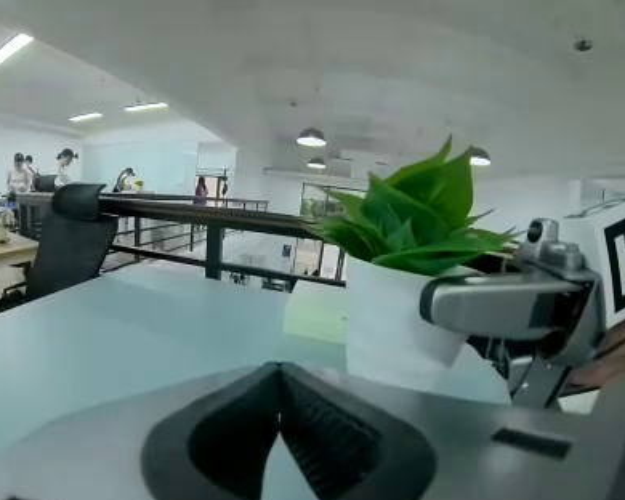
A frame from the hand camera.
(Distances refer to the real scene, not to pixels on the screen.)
- Compute the norm of the vector from pixel <436, 76> to pixel <270, 87>.
- I'd say 3.15 metres.
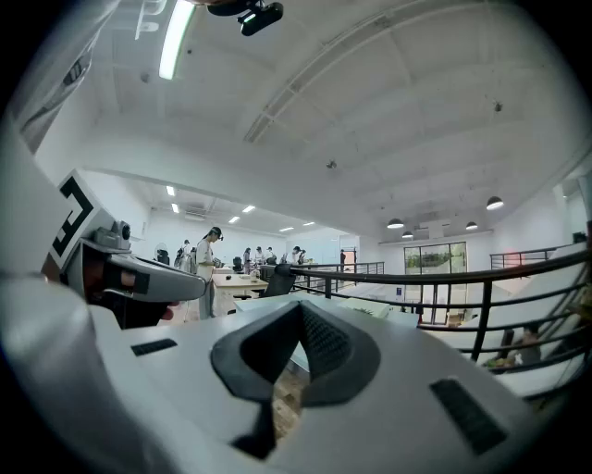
- Compute the norm of the vector from pixel <289, 137> to pixel <279, 203>.
- I'd say 1.42 metres.
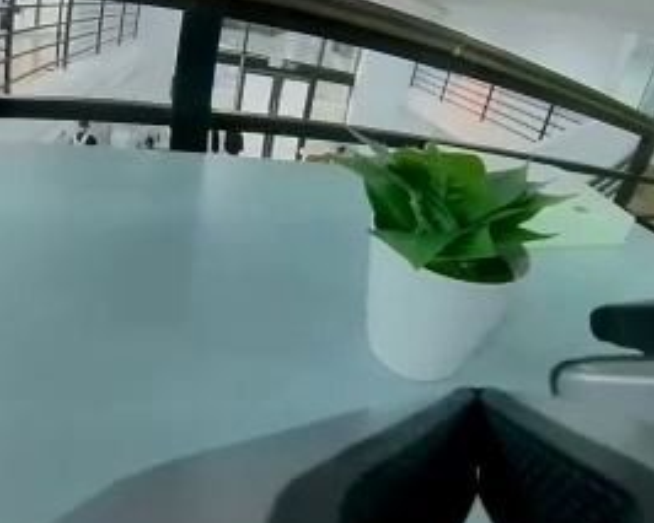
- Compute the norm of the vector from pixel <583, 219> to pixel <286, 18>.
- I'd say 0.55 metres.
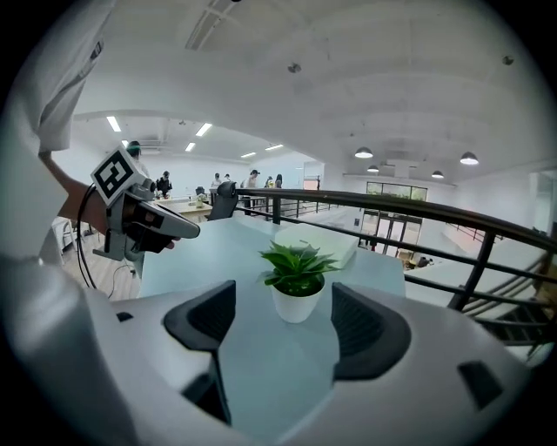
- Compute the norm of the vector from pixel <176, 208> to pixel <171, 128>.
- I'd say 4.68 metres.
